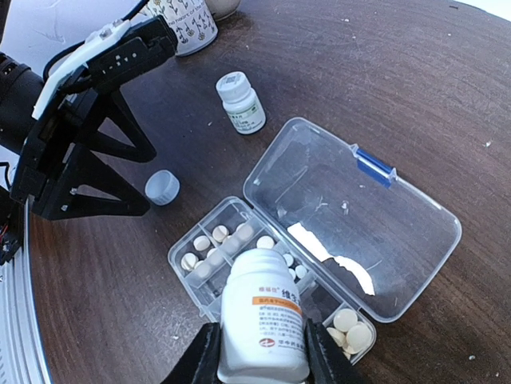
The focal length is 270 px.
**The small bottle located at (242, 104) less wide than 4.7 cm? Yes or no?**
Yes.

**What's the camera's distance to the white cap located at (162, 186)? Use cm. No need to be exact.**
22 cm.

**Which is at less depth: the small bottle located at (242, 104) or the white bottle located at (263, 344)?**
The white bottle.

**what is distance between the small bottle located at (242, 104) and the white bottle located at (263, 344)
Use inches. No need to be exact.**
7 in.

